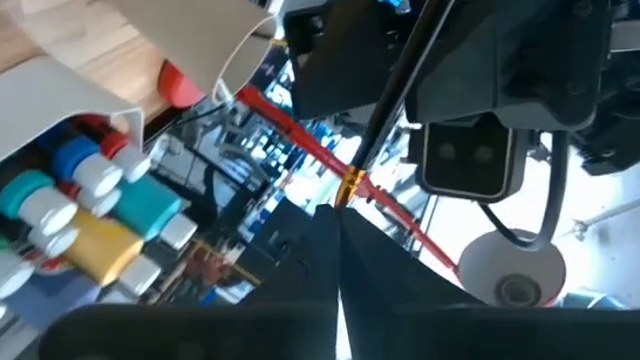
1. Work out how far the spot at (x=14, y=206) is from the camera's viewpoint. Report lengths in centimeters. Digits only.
23.4
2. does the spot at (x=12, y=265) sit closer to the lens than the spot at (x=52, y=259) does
Yes
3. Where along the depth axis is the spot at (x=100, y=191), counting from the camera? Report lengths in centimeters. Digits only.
27.4
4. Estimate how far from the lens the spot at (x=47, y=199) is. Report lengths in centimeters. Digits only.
24.1
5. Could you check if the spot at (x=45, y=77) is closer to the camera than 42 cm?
Yes
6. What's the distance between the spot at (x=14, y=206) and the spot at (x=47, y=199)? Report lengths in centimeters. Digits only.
1.8
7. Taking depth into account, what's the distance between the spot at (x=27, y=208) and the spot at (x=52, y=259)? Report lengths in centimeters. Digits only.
7.3
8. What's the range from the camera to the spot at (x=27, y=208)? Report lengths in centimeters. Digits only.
23.6
